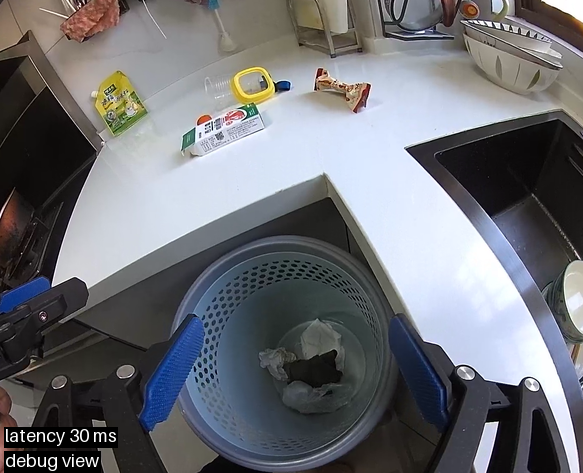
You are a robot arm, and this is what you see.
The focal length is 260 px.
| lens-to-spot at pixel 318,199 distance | 11.4 inches |
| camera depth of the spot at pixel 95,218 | 14.3 inches |
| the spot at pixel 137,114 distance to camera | 23.6 inches |
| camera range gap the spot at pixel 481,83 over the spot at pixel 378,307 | 3.4 inches |
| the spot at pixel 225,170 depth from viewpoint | 12.3 inches |
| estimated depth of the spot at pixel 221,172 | 12.3 inches |
